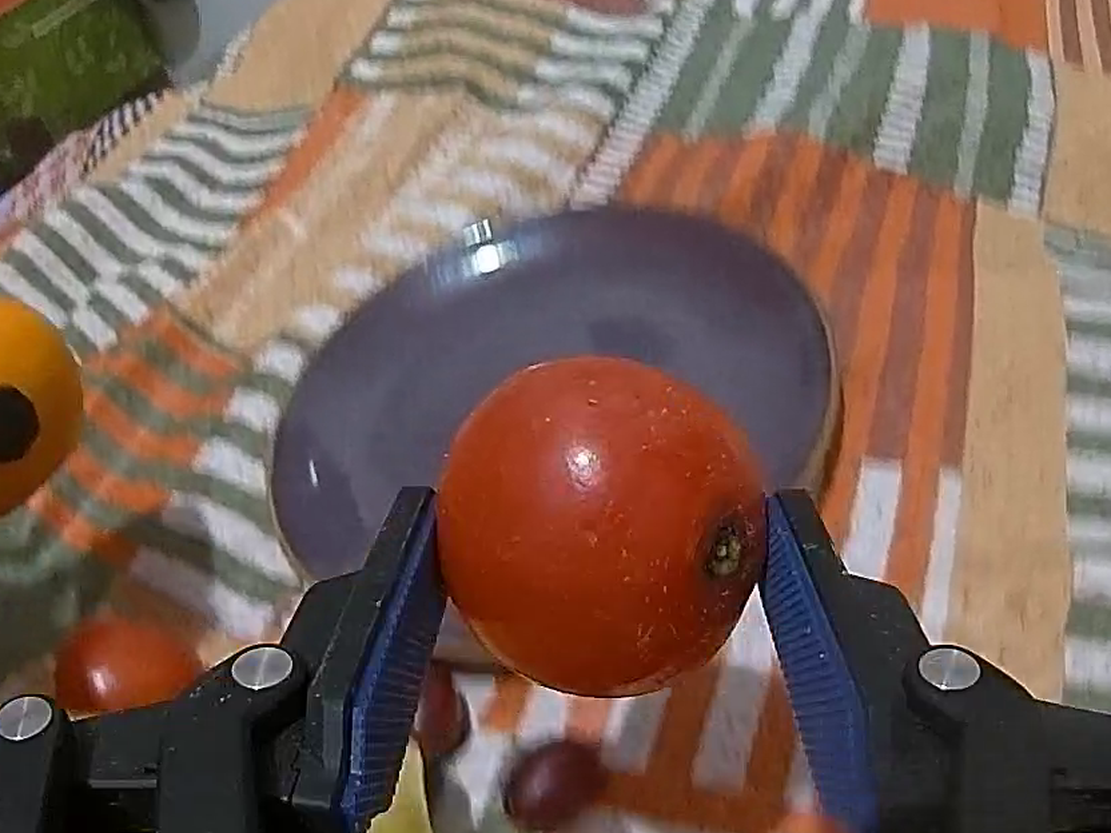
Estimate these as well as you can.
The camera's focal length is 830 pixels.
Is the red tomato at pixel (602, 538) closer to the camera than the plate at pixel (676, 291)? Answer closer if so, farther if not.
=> closer
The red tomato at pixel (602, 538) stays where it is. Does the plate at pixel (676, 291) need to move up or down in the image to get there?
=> down
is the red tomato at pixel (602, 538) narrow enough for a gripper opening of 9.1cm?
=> yep
